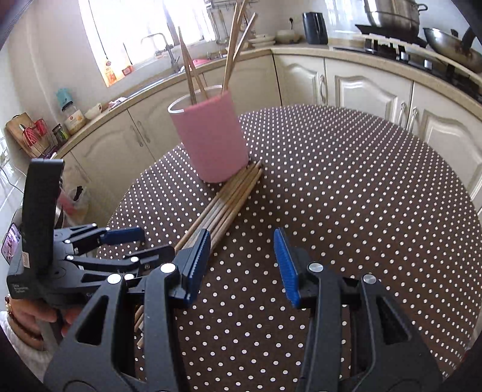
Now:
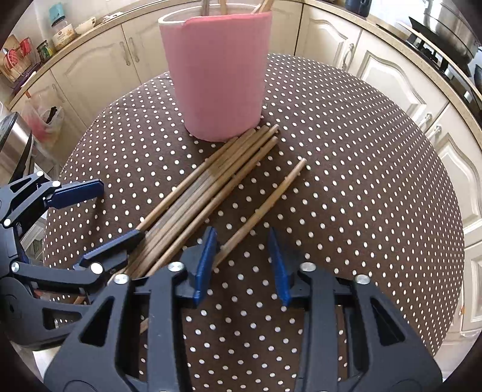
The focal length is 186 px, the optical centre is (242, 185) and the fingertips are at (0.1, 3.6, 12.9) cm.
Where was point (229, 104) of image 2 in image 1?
[222, 153]
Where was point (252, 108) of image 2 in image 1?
[237, 153]
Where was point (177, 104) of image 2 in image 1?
[191, 165]
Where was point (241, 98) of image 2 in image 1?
[228, 148]
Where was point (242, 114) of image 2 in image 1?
[232, 158]
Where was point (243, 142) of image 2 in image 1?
[239, 176]
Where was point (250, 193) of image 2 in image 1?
[254, 210]
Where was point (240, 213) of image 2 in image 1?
[250, 225]
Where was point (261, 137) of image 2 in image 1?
[251, 170]
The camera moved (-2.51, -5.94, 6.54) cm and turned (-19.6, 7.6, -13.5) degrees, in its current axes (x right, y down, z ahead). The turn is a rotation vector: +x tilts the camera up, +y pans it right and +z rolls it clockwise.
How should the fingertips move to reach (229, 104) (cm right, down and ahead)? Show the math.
In image 1: (222, 153)
Lens distortion: too large to triangulate
Estimated depth ≈ 12.8 cm
Right of the camera ≈ -1.0 cm
Down from the camera ≈ -6.0 cm
From the fingertips = (right, down, depth) - fingertips = (-1.0, -6.0, 12.8) - (0.1, 3.6, 12.9) = (-1.1, -9.6, -0.1) cm
Between the fingers? no
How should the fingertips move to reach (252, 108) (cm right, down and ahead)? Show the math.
In image 1: (237, 153)
Lens distortion: too large to triangulate
Estimated depth ≈ 14.4 cm
Right of the camera ≈ 0.8 cm
Down from the camera ≈ -6.3 cm
From the fingertips = (right, down, depth) - fingertips = (0.8, -6.3, 14.4) - (0.1, 3.6, 12.9) = (0.7, -9.9, 1.5) cm
Between the fingers? no
